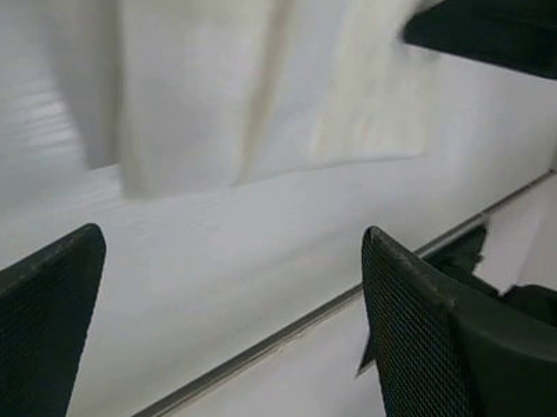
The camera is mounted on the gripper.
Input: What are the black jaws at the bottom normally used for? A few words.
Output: Gripping and holding objects
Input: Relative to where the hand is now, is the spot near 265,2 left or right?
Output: right
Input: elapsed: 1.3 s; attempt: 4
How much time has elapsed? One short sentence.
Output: 1.3 s have elapsed.
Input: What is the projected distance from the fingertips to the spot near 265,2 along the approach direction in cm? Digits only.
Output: 12.6
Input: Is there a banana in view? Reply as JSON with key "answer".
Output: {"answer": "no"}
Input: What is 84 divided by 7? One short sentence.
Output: 84 divided by 7 is 12.
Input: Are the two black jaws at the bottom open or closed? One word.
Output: Open
